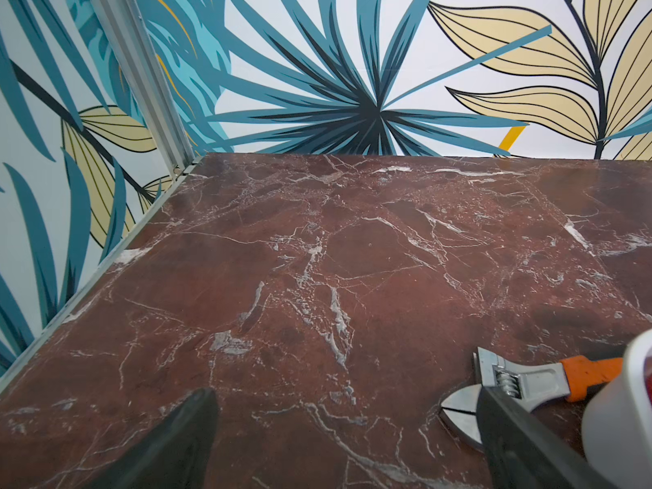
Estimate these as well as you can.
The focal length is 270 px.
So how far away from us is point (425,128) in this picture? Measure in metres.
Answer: 0.402 metres
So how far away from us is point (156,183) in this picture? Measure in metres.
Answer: 0.437 metres
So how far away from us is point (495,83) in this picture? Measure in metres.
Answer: 0.357 metres
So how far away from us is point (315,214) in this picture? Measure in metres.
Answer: 0.316 metres
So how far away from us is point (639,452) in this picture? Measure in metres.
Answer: 0.101 metres
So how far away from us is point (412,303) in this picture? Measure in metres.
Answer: 0.225 metres
